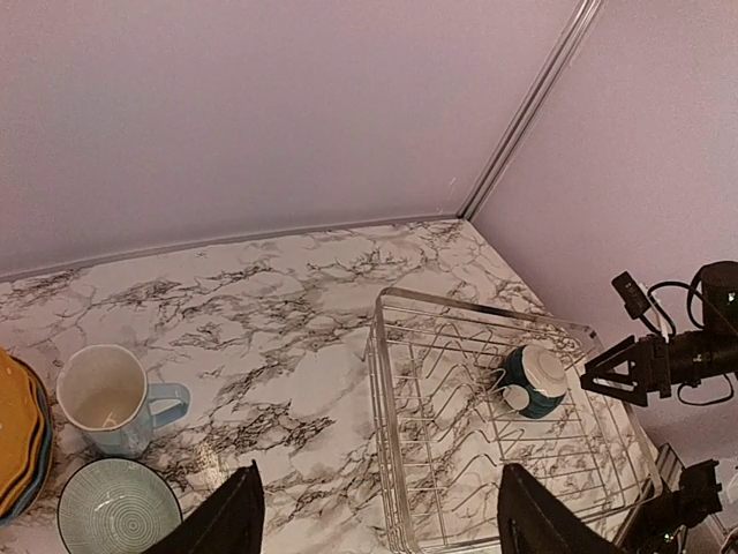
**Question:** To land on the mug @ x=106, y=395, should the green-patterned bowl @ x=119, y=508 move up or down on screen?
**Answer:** up

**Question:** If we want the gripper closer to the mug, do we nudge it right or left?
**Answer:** left

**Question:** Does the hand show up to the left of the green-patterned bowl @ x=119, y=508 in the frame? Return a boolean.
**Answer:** false

